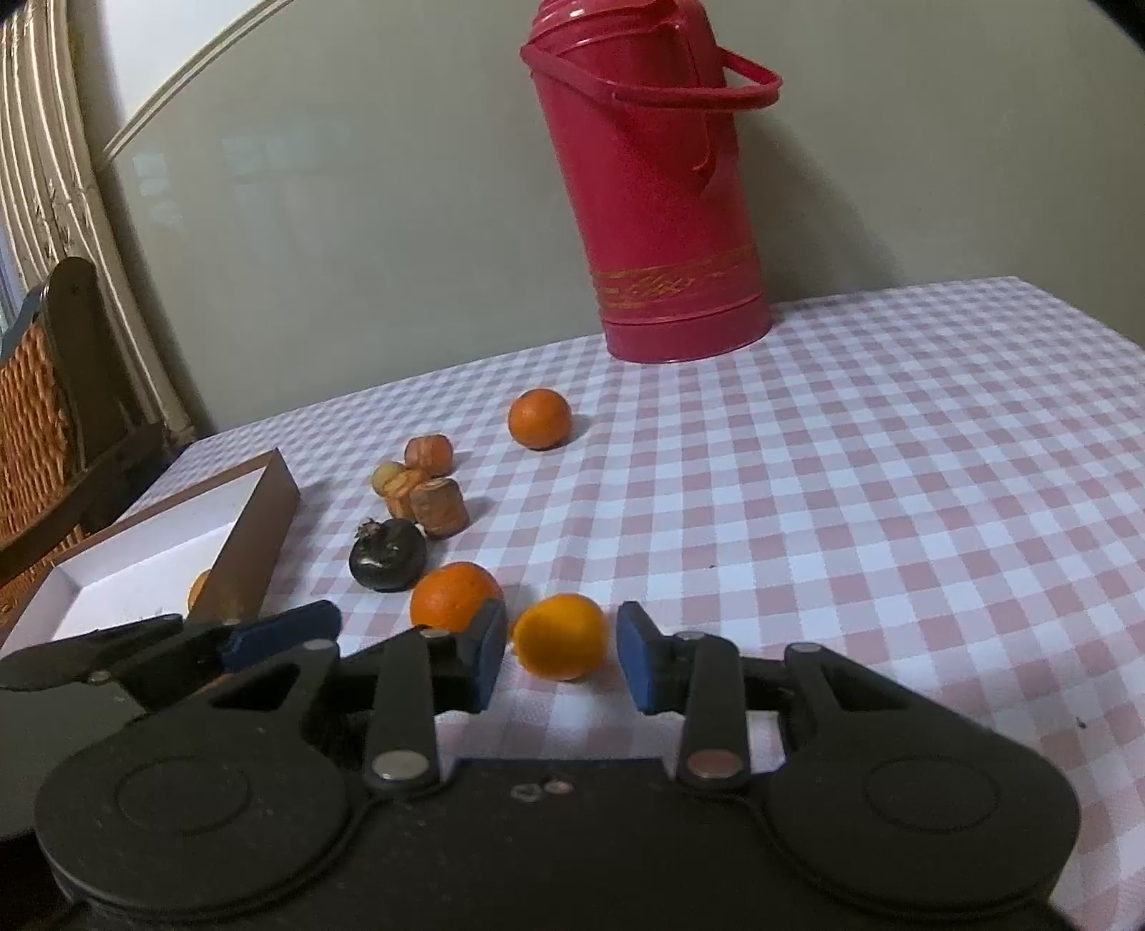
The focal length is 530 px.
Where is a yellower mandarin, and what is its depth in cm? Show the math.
Position in the image: (560, 635)
Edge pixels: (559, 594), (559, 681)
Size in the image = 681 - 594 = 87 px
Physical size ≈ 3.1 cm
Depth = focal length * physical size / size in the image = 530 * 3.1 / 87 = 18.9 cm
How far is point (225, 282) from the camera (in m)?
0.613
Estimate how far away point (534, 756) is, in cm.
16.4
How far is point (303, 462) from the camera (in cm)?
47.2
